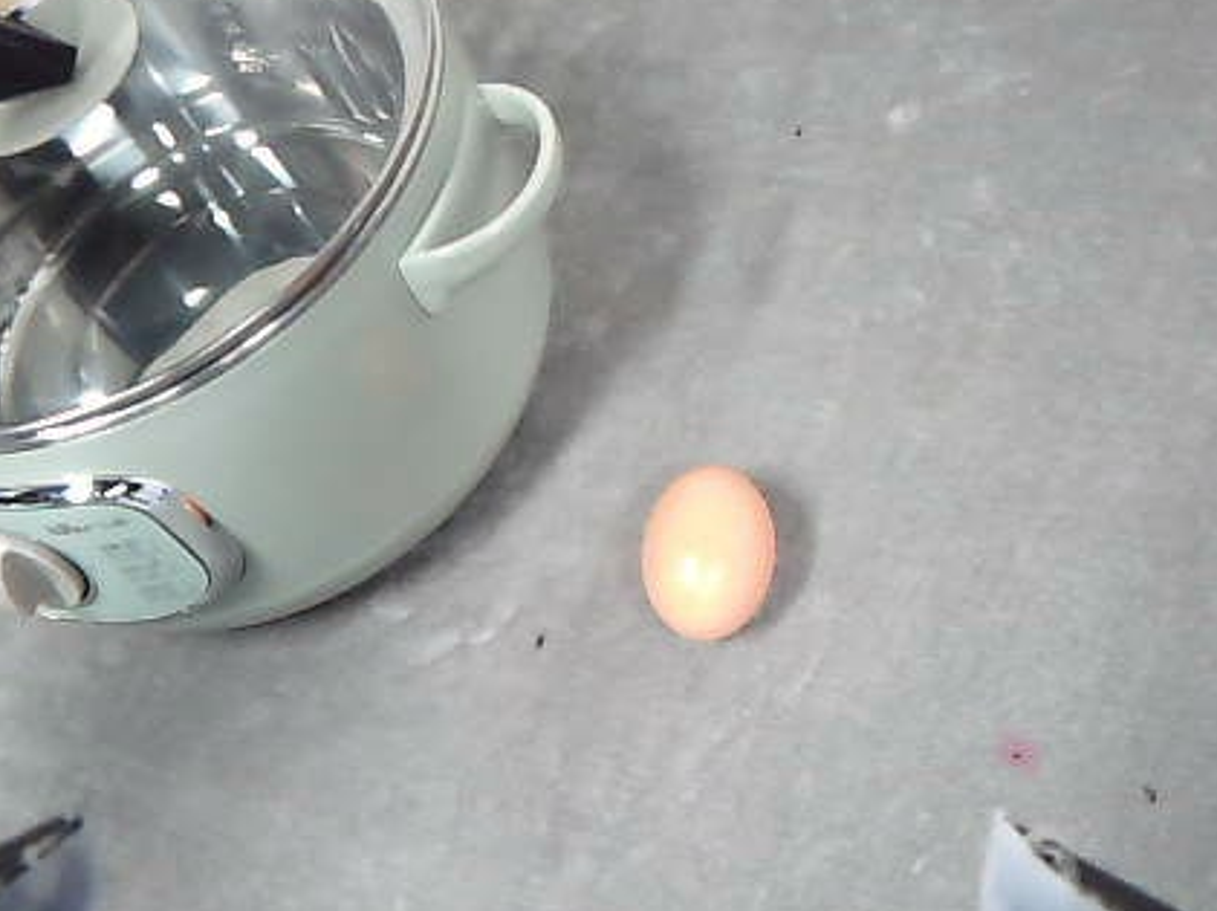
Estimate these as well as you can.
The span of the egg located at (706,553) from edge to edge is 43 millimetres.
The pot located at (287,403) and the egg located at (706,553) sit about 133 millimetres from each other.
